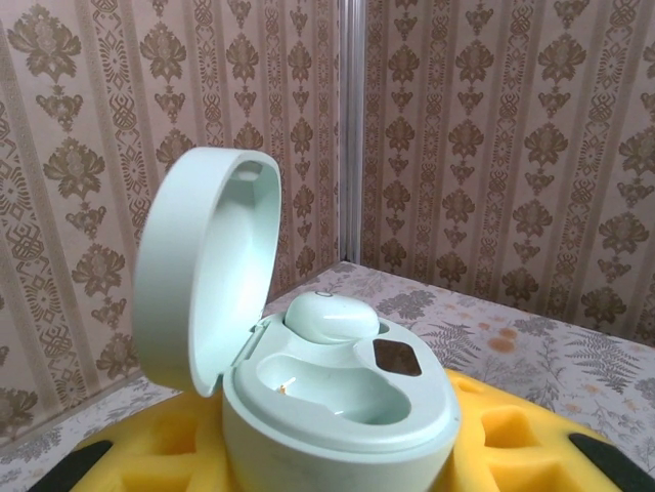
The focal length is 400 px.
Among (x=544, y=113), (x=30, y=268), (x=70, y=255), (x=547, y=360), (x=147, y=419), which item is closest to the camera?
(x=147, y=419)

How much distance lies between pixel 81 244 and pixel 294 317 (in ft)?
1.727

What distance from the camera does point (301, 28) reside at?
73.2 cm

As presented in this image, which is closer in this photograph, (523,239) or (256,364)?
(256,364)

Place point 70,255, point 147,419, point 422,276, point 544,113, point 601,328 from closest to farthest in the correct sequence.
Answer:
point 147,419 < point 70,255 < point 544,113 < point 601,328 < point 422,276

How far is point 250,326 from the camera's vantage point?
0.088 meters

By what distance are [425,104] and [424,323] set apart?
0.428 metres

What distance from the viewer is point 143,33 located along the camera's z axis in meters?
0.513

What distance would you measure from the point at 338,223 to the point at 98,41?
611 millimetres

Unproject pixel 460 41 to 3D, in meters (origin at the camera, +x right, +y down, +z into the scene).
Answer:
(0.235, -0.373, 0.720)

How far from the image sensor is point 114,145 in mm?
513

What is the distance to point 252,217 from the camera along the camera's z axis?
0.312 feet

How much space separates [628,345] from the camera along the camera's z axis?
627 mm

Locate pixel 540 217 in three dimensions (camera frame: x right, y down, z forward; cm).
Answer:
(38.4, -5.3, 72.5)

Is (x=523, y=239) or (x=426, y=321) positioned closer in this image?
(x=426, y=321)

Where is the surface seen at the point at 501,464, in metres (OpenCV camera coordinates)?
(0.024, 0.031, 0.056)

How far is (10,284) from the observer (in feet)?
1.487

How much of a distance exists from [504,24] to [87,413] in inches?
33.87

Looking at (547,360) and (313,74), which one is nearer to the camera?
(547,360)

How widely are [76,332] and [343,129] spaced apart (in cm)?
63.9

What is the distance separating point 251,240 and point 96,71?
0.511 metres

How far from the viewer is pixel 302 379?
7.0cm

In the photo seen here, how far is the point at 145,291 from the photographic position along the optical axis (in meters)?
0.048
